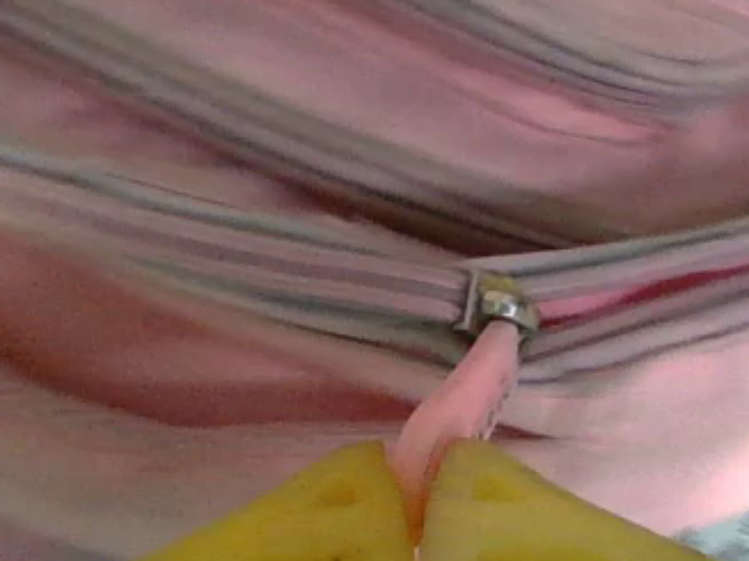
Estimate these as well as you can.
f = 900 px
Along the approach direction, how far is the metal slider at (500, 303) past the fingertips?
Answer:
Roughly 4.6 cm.
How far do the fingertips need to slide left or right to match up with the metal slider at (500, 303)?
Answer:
1.3 cm to the right, approximately.
